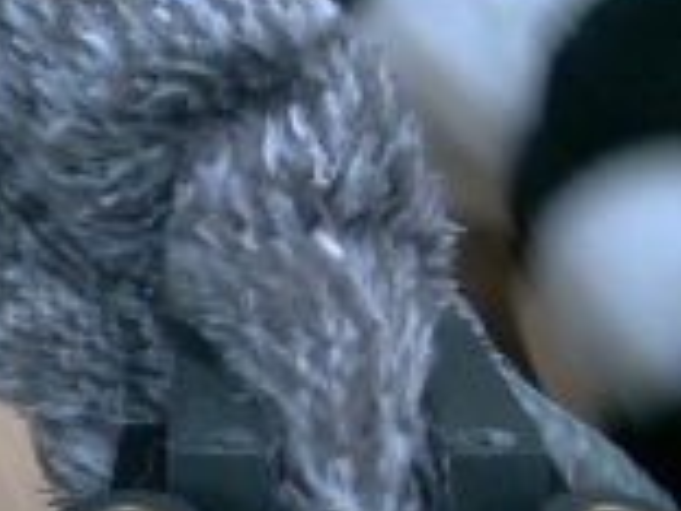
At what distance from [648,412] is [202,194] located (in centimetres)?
10.0

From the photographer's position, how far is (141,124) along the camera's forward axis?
93mm

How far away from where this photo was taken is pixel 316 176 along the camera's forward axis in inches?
3.51

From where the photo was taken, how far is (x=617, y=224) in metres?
0.164

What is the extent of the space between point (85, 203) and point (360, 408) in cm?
3.8

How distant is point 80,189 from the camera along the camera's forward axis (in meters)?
0.096

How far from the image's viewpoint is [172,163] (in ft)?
0.311

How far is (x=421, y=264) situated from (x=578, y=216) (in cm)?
8.3

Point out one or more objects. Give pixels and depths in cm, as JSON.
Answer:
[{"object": "fuzzy grey cloth", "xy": [189, 168], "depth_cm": 9.3}]

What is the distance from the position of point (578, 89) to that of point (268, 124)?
9.1cm

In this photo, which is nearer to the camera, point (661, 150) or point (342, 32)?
point (342, 32)

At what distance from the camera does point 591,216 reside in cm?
16.7

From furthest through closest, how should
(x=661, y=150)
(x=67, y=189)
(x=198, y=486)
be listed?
(x=661, y=150) > (x=67, y=189) > (x=198, y=486)

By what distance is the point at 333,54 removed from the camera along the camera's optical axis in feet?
0.305

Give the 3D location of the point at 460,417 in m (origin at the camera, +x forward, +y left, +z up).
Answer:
(0.081, -0.010, -0.014)

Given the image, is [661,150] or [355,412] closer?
[355,412]

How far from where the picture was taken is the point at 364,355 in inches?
3.26

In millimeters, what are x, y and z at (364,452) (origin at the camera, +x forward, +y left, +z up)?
(78, -2, -16)
